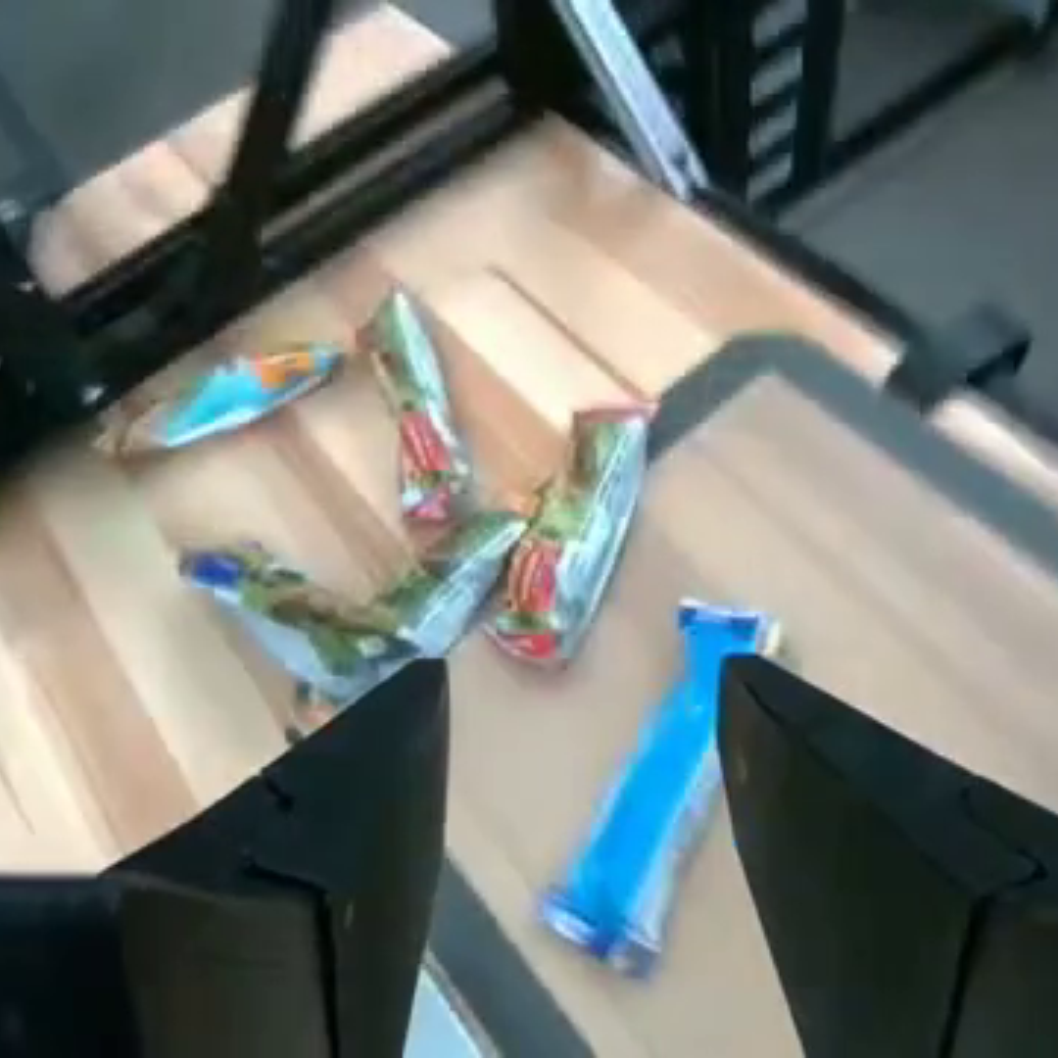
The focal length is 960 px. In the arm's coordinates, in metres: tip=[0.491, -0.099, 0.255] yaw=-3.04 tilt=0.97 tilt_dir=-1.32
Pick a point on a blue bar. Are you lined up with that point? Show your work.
Blue bar: pixel (645, 794)
Spot straight below the gripper: (702, 1024)
Gap right in the image ≈ -0.012 m
Gap up in the image ≈ 0.073 m
Image right, in the arm's axes = (cos(yaw), sin(yaw)) = (cos(-3.04), sin(-3.04)) = (-0.995, -0.101)
Image up, in the arm's axes = (-sin(yaw), cos(yaw)) = (0.101, -0.995)
Move = gap right · image right + gap up · image up = -0.012 · (-0.995, -0.101) + 0.073 · (0.101, -0.995) = (0.019, -0.071) m
Target = tip + move = (0.491, -0.099) + (0.019, -0.071) = (0.510, -0.170) m
Distance to move = √(0.019² + (-0.071)²) = 0.073 m
Lined up (within 0.02 m)? 0.073 ≥ 0.02, so no
